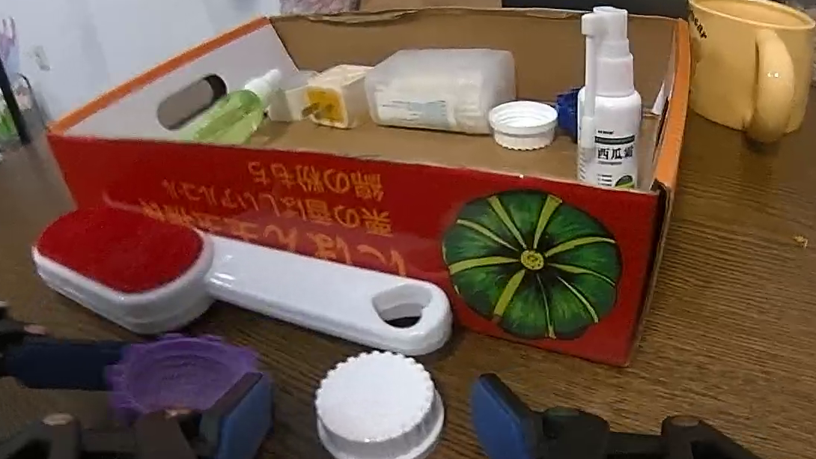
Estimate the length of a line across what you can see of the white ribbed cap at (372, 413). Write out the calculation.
Actual size ~ 3.9 cm
Opposite edges: (316, 419), (443, 407)
Size in the image = sqrt((443 - 316)**2 + (419 - 407)**2) = 128 px
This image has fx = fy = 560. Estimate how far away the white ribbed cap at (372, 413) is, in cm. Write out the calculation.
Depth = focal length * actual size / size in the image = 560 * 3.9 / 128 = 17.1 cm
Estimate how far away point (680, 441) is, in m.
0.079
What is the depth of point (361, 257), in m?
0.209
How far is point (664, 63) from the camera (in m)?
0.305
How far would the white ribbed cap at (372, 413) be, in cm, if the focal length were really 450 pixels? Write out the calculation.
Depth = focal length * actual size / size in the image = 450 * 3.9 / 128 = 13.7 cm
